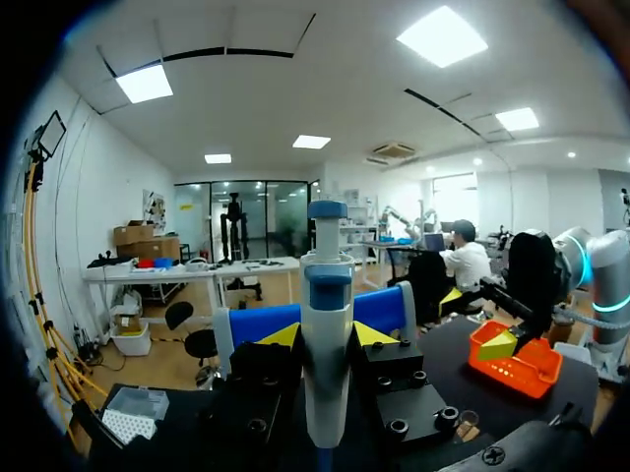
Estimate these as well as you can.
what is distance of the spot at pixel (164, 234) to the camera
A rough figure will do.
Roughly 12 feet.
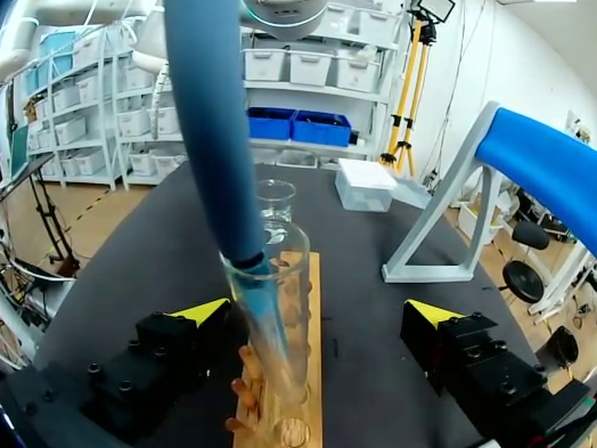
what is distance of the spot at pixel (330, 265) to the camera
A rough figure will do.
Roughly 1 foot.
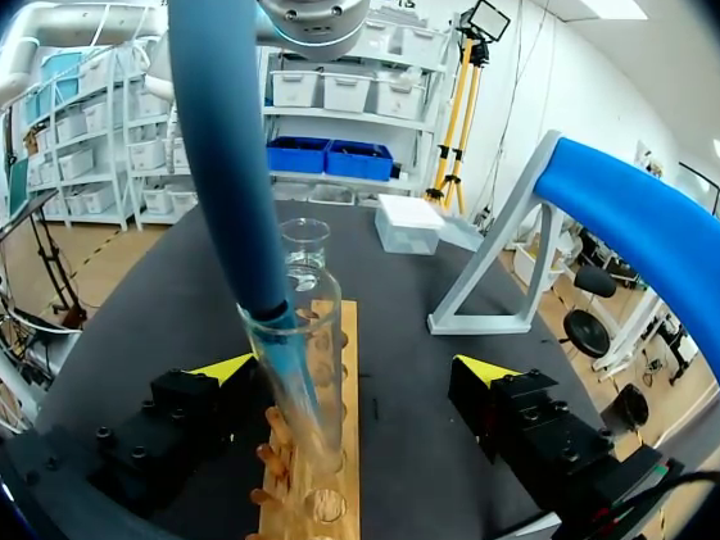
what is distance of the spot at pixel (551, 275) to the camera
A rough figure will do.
Roughly 6 feet.
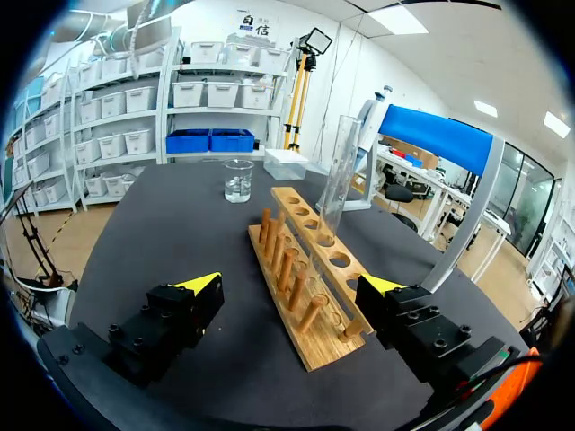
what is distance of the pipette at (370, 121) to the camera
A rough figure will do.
Roughly 1 foot.
